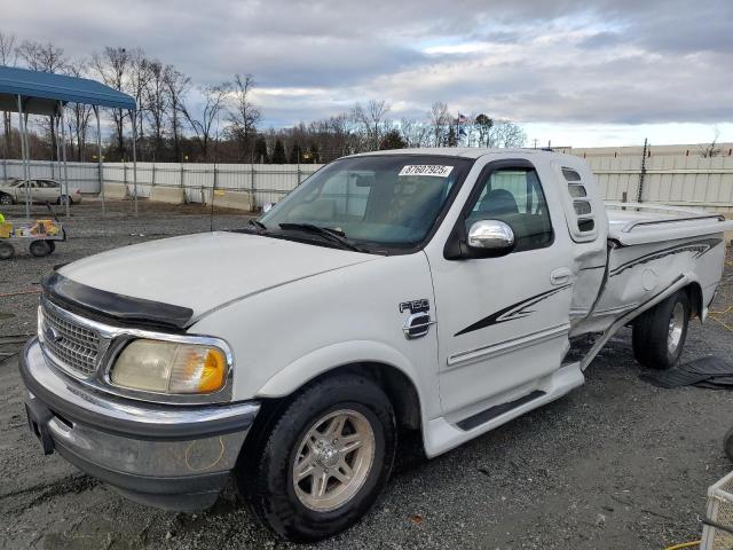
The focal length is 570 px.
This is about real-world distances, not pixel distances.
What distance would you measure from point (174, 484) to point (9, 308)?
6.16m

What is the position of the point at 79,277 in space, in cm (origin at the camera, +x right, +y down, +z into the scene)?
(-145, 1, 288)

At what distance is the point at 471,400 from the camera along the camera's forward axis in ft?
11.0

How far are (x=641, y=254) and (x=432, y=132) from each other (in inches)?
1534

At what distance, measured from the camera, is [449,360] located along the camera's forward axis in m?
3.12

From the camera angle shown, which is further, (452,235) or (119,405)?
(452,235)

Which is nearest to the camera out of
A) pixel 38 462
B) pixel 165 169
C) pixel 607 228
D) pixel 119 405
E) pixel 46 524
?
pixel 119 405

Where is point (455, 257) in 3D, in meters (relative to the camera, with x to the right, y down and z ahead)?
(0.49, -0.10, 3.13)

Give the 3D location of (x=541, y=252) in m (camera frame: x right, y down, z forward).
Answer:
(1.13, -0.14, 3.70)

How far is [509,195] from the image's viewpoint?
3.73 m

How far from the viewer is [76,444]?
7.99 ft

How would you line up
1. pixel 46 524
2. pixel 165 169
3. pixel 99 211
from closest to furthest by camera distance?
1. pixel 46 524
2. pixel 99 211
3. pixel 165 169

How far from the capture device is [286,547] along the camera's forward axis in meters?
2.73

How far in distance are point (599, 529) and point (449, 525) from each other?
79 cm

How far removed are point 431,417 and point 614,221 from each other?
3.40 meters

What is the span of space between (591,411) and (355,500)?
8.22 feet

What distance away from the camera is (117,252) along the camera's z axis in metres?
3.37

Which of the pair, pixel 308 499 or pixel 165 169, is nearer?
pixel 308 499

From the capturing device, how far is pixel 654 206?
260 inches

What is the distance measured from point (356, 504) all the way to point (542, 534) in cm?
97

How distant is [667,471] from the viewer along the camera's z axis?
143 inches

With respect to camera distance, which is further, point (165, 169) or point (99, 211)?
point (165, 169)

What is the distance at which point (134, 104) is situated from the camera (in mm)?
19375
